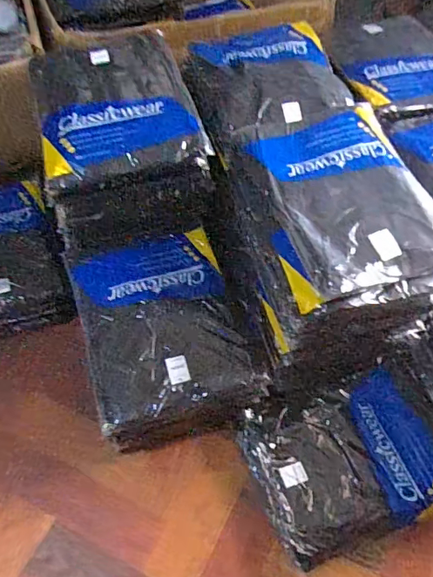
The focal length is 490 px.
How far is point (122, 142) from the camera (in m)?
0.684
